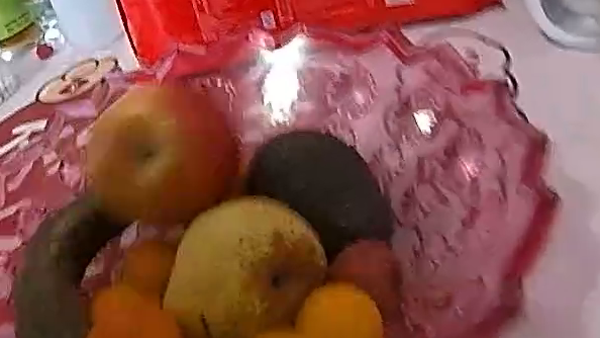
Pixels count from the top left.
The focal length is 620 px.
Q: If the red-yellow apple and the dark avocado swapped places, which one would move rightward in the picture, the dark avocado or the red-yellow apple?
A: The red-yellow apple
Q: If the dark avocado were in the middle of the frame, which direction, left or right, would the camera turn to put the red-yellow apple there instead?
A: Left
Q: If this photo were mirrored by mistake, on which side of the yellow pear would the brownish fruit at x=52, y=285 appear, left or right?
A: Right
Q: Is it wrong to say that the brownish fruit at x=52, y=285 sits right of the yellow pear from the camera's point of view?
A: Yes
